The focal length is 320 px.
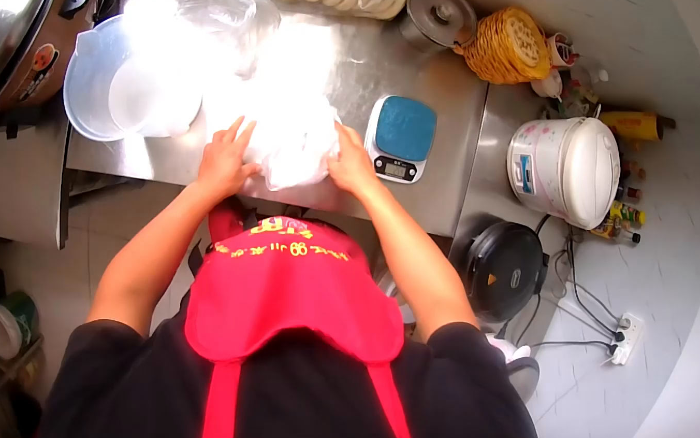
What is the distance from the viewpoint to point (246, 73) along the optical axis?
59.3 centimetres

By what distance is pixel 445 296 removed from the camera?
413 millimetres

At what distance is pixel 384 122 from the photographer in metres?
0.667

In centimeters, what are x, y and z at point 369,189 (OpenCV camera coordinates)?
(3.3, -5.0, 53.8)

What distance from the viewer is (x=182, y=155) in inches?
24.04

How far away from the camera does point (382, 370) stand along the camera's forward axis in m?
0.232

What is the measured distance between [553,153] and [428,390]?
0.637 metres

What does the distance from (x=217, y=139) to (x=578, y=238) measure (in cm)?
113.5

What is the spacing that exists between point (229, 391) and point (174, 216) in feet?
1.011

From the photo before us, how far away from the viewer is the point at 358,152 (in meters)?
0.566

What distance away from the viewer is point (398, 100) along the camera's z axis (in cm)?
67.5

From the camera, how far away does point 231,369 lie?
0.666 ft

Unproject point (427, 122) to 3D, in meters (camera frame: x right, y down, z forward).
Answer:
(0.179, -0.224, 0.694)

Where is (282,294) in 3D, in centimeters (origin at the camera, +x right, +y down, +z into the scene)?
(-6.5, 7.3, 29.8)

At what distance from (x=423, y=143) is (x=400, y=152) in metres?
0.063

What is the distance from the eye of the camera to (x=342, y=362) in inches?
9.34
